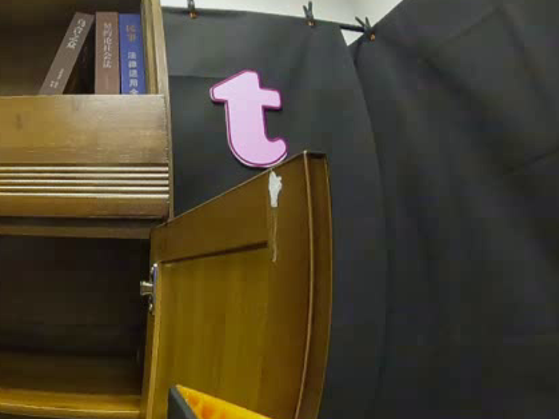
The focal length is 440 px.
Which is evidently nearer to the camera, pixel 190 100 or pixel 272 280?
pixel 272 280

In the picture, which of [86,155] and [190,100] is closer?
[86,155]

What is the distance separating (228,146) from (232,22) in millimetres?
481

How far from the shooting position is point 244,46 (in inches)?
47.09

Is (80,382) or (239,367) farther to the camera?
(80,382)

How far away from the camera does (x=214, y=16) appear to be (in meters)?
1.198

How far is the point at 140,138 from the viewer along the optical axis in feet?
1.402

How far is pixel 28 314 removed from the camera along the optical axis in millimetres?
703

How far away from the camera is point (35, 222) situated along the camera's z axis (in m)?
0.376

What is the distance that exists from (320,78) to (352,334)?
803 millimetres

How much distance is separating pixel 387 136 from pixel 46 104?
1.024m

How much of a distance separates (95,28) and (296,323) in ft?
2.430

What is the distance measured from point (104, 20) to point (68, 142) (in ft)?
1.439

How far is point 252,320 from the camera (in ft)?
0.689

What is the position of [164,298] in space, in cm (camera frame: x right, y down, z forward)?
(-10.5, 9.6, 39.0)

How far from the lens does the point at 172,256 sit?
357mm

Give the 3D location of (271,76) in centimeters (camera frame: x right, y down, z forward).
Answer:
(0.2, -42.0, 119.2)

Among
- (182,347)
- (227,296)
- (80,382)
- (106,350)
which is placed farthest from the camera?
(106,350)

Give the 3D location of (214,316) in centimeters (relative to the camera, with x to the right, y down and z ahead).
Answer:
(-3.8, 7.6, 26.4)

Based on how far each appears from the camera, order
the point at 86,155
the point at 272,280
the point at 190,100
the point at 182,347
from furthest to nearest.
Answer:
the point at 190,100 > the point at 86,155 > the point at 182,347 > the point at 272,280

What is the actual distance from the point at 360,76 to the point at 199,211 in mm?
1221

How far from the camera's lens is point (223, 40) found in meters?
1.176

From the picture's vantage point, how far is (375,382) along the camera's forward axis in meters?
1.083
